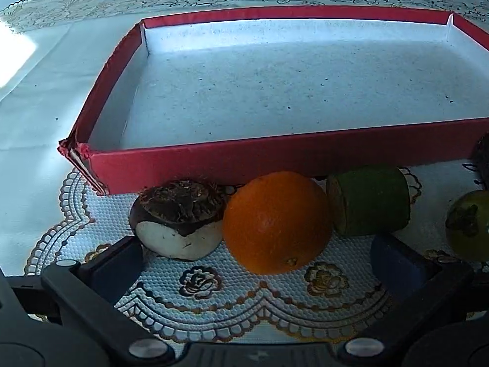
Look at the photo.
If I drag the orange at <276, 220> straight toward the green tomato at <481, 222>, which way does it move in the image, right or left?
Right
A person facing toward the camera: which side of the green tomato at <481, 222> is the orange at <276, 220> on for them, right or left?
Right
